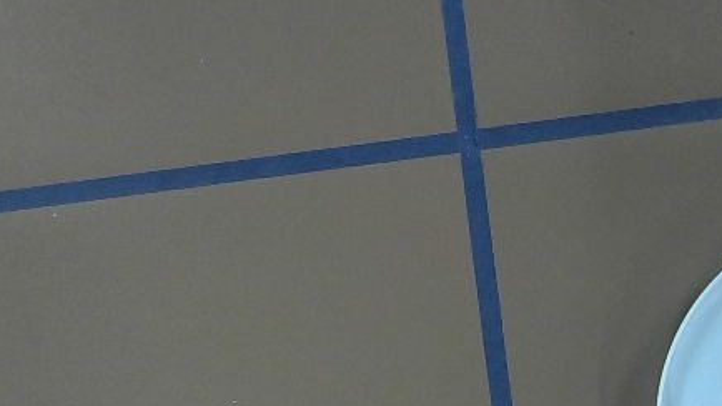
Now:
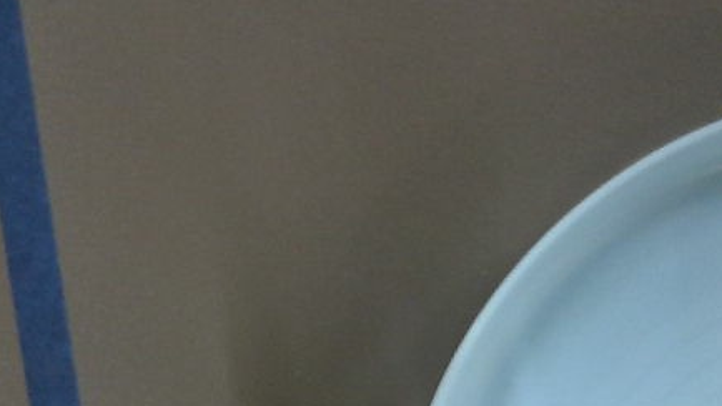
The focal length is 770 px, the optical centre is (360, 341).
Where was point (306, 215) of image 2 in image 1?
[604, 270]
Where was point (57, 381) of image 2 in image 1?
[494, 343]
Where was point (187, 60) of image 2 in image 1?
[553, 205]
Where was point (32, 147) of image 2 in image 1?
[487, 242]
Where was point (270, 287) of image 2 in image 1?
[588, 301]
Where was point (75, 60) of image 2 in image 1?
[506, 205]
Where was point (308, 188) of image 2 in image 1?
[604, 259]
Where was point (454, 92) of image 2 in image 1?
[667, 217]
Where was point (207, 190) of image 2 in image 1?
[561, 260]
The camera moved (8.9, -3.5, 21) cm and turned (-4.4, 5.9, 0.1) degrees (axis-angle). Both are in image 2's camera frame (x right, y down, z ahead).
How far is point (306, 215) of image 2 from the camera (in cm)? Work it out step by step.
In image 1: (604, 270)
Lens distortion: small
Corrected for the turn = (604, 270) rotated by (4.4, -5.9, -0.1) degrees = (521, 212)
Parallax in x = 521 - 306 = 215 px
Pixels from centre = 521 - 360 = 161 px
Depth = (focal length × move right - pixels from centre × move ahead) / parallax = (770 × 8.9 - 161 × 21) / 215 = (6853 - 3381) / 215 = 3472 / 215 = 16.1 cm
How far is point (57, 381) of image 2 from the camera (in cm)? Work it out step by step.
In image 1: (494, 343)
Lens distortion: small
Corrected for the turn = (494, 343) rotated by (4.4, -5.9, -0.1) degrees = (414, 284)
Parallax in x = 414 - 57 = 357 px
Pixels from centre = 414 - 360 = 54 px
Depth = (focal length × move right - pixels from centre × move ahead) / parallax = (770 × 8.9 - 54 × 21) / 357 = (6853 - 1134) / 357 = 5719 / 357 = 16.0 cm
